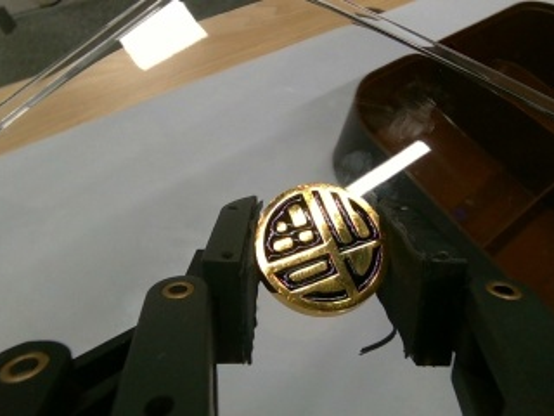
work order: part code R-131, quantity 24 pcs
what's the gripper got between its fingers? it's holding a round gold piece with a dark design on it.
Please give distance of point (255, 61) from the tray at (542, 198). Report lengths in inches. 10.2 inches
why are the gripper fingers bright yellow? they're not yellow, the gripper fingers are black.
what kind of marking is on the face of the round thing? dark geometric lines and shapes
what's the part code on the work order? R-131
